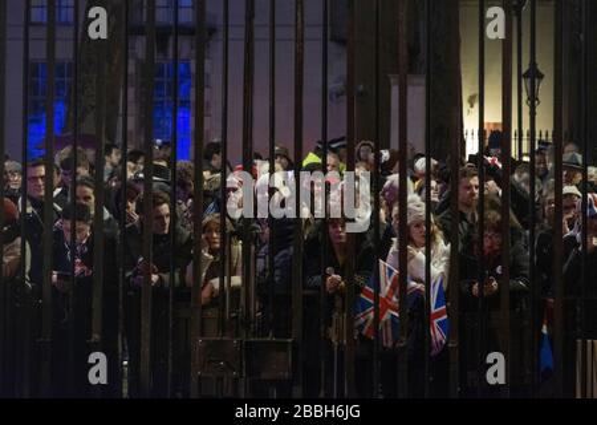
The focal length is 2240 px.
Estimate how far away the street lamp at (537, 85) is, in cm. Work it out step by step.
Edges: (530, 63), (537, 105)
Real size ~ 38.5 cm
Size in pixels = sqrt((537 - 530)**2 + (105 - 63)**2) = 43 px
Distance = focal length * real size / size in pixels = 2240 * 38.5 / 43 = 2005.6 cm
